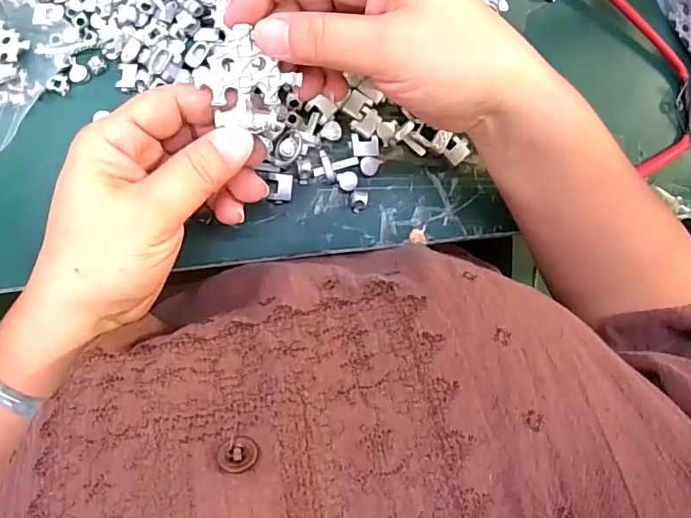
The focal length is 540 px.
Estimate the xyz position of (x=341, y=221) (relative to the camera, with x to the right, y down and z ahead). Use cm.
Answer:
(-0.2, -2.0, 29.0)

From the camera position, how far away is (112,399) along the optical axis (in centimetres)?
16.4

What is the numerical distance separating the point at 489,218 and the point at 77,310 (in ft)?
0.743

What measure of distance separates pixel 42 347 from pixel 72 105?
0.148 metres

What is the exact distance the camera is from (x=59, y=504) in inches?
5.38

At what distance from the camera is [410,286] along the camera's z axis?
20.3 centimetres

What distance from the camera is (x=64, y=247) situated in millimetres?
183

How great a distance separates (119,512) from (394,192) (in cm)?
21.5

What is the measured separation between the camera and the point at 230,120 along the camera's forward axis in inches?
8.11

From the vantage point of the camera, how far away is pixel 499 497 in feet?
0.477

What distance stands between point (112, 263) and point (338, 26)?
0.121 m

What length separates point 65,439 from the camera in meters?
0.154

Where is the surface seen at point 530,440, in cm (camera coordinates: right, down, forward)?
(6.1, 5.4, 15.5)

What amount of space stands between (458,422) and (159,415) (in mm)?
96

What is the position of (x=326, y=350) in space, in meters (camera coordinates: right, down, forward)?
(-0.006, 0.031, 0.181)

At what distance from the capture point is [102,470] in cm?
14.4

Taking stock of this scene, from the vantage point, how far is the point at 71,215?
184 millimetres

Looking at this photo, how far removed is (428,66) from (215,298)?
0.159 metres
